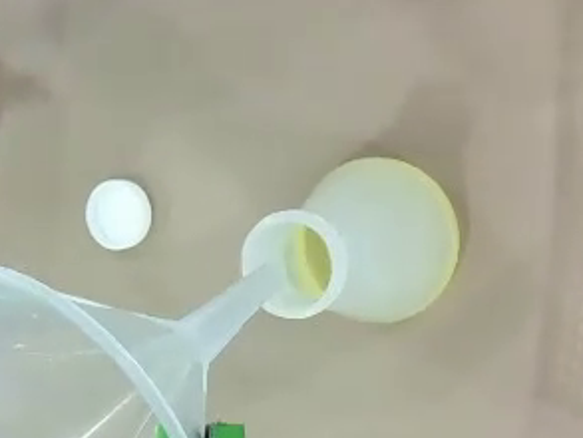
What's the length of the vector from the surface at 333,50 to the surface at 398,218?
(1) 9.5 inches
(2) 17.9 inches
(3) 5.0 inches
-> (3) 5.0 inches
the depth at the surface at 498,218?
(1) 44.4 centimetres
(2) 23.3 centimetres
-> (1) 44.4 centimetres
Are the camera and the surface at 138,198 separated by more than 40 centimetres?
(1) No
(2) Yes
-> (2) Yes
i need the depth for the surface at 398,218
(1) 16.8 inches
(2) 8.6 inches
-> (1) 16.8 inches
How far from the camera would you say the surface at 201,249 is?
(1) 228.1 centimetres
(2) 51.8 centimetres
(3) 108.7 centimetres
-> (2) 51.8 centimetres
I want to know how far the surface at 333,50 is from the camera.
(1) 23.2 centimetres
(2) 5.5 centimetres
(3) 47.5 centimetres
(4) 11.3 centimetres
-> (3) 47.5 centimetres
